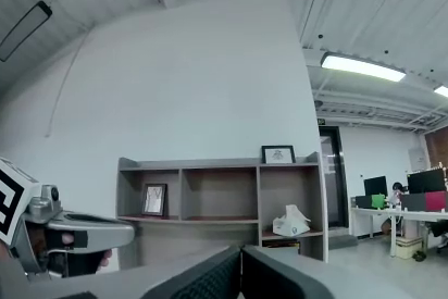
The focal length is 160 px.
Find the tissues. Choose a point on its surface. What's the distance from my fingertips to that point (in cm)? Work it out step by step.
Where the fingertips would meet: pixel (233, 246), depth ≈ 10.7 cm
Tissues: pixel (291, 220), depth ≈ 58.4 cm
Forward = object depth − fingertip depth = 58.4 − 10.7 = 47.7 cm
Right of the fingertips ≈ 18.6 cm
Down from the fingertips ≈ 13.7 cm
Total distance = √(forward² + right² + down²) = √(47.7² + 18.6² + 13.7²) = 53.0 cm
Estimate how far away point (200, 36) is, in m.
0.92
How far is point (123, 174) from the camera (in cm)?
65.6
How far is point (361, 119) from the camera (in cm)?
320.8
